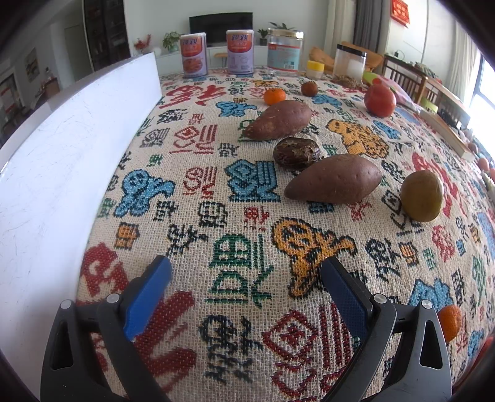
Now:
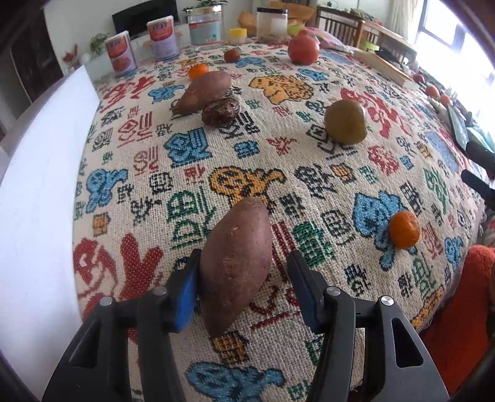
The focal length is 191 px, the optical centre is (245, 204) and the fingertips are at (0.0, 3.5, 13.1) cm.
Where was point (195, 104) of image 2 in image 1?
[270, 133]
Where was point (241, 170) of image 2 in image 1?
[310, 227]
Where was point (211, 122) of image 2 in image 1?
[281, 162]
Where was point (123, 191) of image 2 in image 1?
[164, 208]
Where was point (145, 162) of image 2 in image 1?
[198, 182]
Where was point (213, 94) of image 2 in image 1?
[291, 127]
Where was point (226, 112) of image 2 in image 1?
[302, 156]
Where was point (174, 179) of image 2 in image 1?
[230, 216]
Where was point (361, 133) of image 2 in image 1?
[435, 213]
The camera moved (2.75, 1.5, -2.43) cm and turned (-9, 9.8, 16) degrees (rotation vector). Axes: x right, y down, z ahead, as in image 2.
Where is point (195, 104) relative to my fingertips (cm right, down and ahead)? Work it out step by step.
In image 1: (270, 133)
Lens distortion: too large to triangulate
Depth ≈ 19.0 cm
Right of the camera ≈ -5.7 cm
Down from the camera ≈ -11.3 cm
Offset = (right, down, depth) - fingertips = (-5.7, -11.3, 19.0) - (0.0, 3.5, 13.1) = (-5.7, -14.8, 5.9) cm
If I closed now, would that point be between the fingertips? no
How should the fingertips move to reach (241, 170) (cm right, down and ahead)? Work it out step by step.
In image 1: (310, 227)
Lens distortion: too large to triangulate
Depth ≈ 16.2 cm
Right of the camera = (x - centre x) × depth / focal length = (241 - 245) × 16.2 / 191 = -0.3 cm
Down from the camera = (y - centre y) × depth / focal length = (170 - 204) × 16.2 / 191 = -2.9 cm
Offset = (right, down, depth) - fingertips = (-0.3, -2.9, 16.2) - (0.0, 3.5, 13.1) = (-0.3, -6.4, 3.1) cm
If I closed now, would that point be between the fingertips? no
